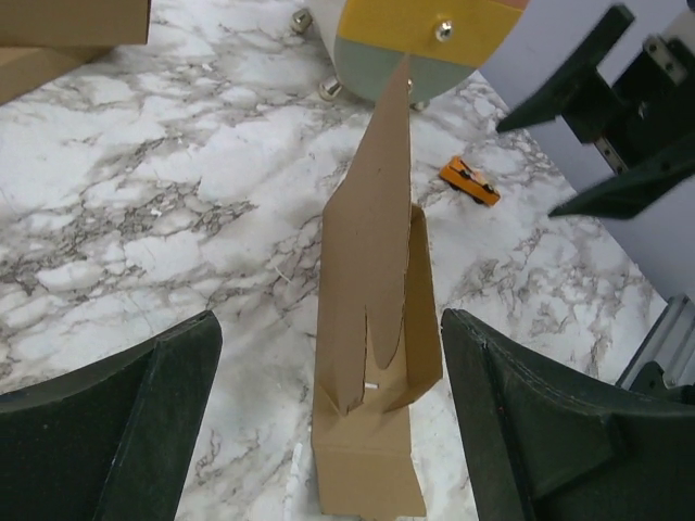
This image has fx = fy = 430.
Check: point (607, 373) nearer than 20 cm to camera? no
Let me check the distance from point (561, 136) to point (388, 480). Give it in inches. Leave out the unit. 25.8
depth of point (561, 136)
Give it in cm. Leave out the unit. 73.2
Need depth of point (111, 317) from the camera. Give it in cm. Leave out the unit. 30.7
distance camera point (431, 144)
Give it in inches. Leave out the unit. 23.3
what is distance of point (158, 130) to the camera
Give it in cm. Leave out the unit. 40.0
